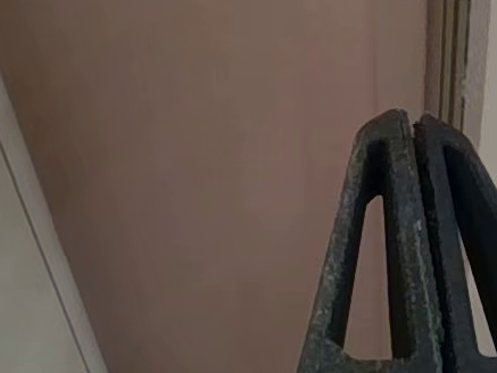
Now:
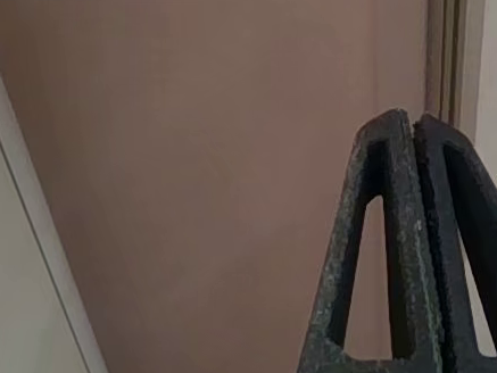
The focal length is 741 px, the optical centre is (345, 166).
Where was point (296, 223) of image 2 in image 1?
[297, 225]
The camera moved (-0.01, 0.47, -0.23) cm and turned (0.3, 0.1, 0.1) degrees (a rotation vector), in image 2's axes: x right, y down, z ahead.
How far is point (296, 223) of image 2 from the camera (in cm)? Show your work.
In image 1: (297, 225)
Lens distortion: small
With the camera's turn undone = (297, 225) rotated by (-0.3, -0.1, -0.1) degrees = (296, 229)
Parallax in y = 229 - 223 = 6 px, too small to triangulate
Depth ≈ 65.5 cm
